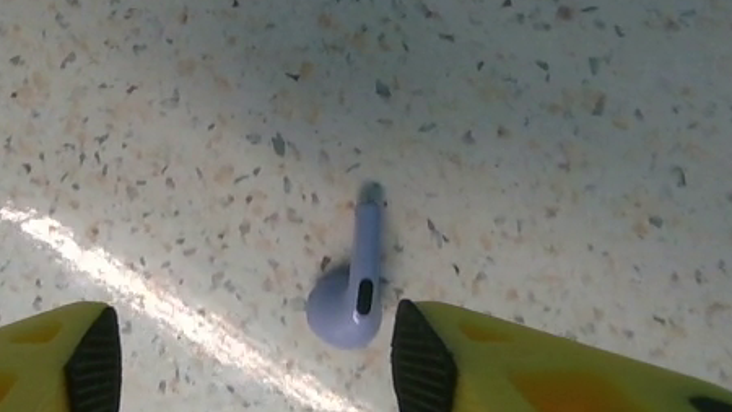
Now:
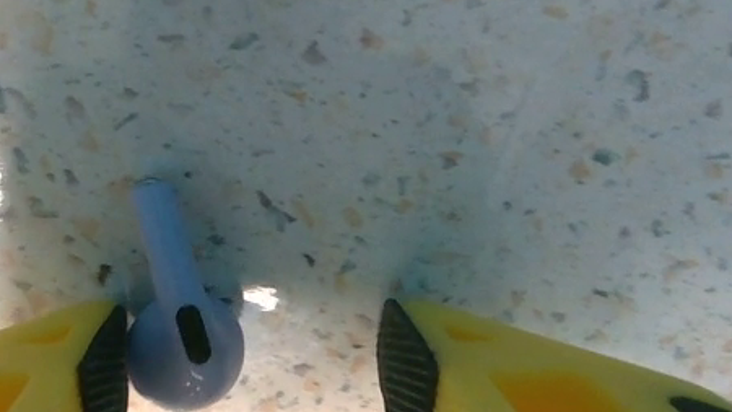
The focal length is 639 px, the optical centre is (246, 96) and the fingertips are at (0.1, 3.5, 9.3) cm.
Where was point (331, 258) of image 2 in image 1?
[470, 269]
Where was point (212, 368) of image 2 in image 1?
[369, 319]
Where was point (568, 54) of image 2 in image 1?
[630, 151]
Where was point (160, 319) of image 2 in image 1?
[346, 289]
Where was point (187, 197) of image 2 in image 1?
[384, 218]
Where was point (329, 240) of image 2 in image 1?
[470, 257]
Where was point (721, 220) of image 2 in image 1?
out of view
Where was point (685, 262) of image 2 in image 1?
[720, 304]
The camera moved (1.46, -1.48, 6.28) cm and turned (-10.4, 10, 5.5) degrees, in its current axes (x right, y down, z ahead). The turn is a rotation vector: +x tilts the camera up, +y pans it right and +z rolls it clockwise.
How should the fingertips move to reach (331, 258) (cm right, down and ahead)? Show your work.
Match in image 1: (470, 269)
Lens distortion: small
With the camera's turn undone = (470, 269) rotated by (10.4, -10, -5.5) degrees = (355, 129)
Parallax in y = 129 - 258 = -129 px
Pixels from centre = 129 - 96 = 33 px
Depth = (focal length · move down - pixels from centre · move ahead) / parallax = (639 · (-1.48) - 33 · 6.28) / (-129) = (-945.72 - 207.24) / (-129) = -1152.96 / (-129) = 8.9 cm
Right of the camera = (x - centre x) · depth / focal length = (331 - 246) · 8.9 / 639 = 1.2 cm
Down from the camera = (y - centre y) · depth / focal length = (258 - 96) · 8.9 / 639 = 2.3 cm
Offset = (right, down, depth) - fingertips = (1.2, 2.3, 8.9) - (0.1, 3.5, 9.3) = (1.1, -1.2, -0.4) cm
Would the fingertips close on that exact spot? maybe
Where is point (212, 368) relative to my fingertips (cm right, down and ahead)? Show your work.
Match in image 1: (369, 319)
Lens distortion: small
With the camera's turn undone = (369, 319) rotated by (10.4, -10, -5.5) degrees = (267, 186)
Parallax in y = 186 - 368 = -182 px
Pixels from centre = 186 - 96 = 90 px
Depth = (focal length · move down - pixels from centre · move ahead) / parallax = (639 · (-1.48) - 90 · 6.28) / (-182) = (-945.72 - 565.2) / (-182) = -1510.92 / (-182) = 8.3 cm
Right of the camera = (x - centre x) · depth / focal length = (212 - 246) · 8.3 / 639 = -0.4 cm
Down from the camera = (y - centre y) · depth / focal length = (368 - 96) · 8.3 / 639 = 3.5 cm
Offset = (right, down, depth) - fingertips = (-0.4, 3.5, 8.3) - (0.1, 3.5, 9.3) = (-0.5, 0.0, -1.0) cm
Would the fingertips close on that exact spot? yes
